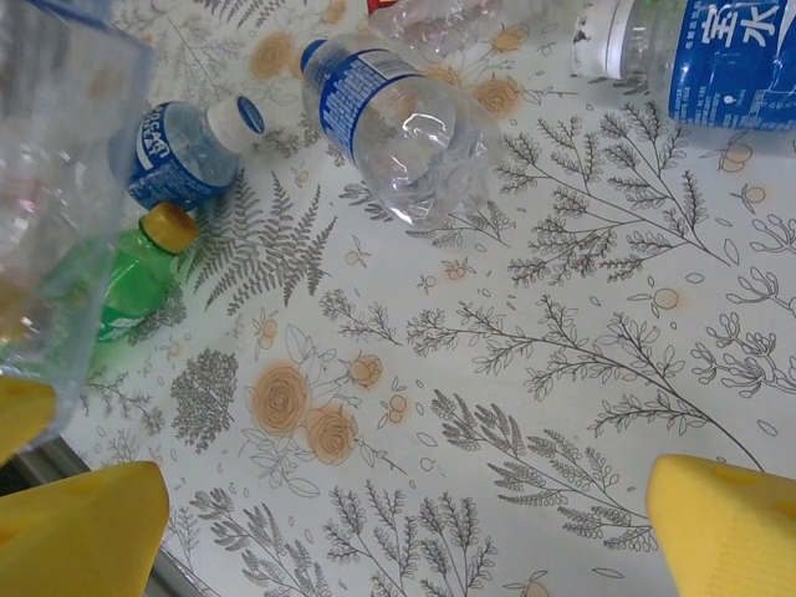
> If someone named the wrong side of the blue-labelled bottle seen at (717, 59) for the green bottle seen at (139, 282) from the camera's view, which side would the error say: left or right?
right
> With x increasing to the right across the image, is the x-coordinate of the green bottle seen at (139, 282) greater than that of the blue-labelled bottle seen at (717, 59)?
no
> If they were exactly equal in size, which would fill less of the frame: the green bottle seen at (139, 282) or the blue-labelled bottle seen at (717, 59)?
the green bottle
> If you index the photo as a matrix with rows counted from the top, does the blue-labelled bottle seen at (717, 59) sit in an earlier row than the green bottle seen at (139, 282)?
yes
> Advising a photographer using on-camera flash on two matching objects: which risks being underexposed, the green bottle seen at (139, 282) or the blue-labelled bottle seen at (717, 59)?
the green bottle
